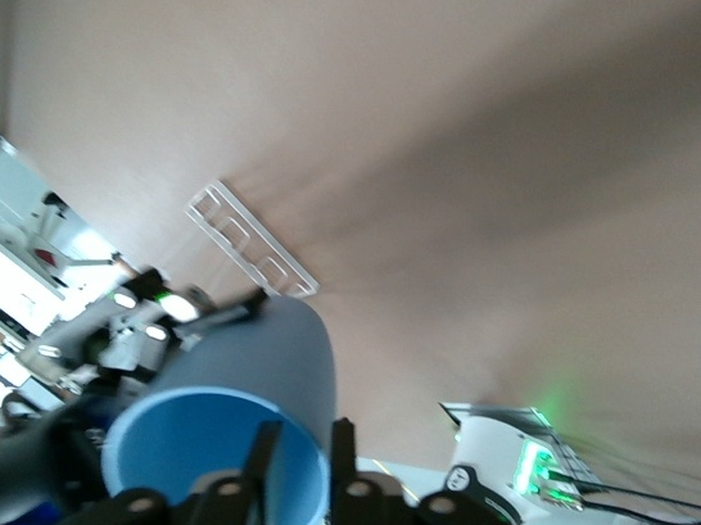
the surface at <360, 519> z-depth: 10.4 cm
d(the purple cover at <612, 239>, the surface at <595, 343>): not in this picture
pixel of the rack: <248, 238>
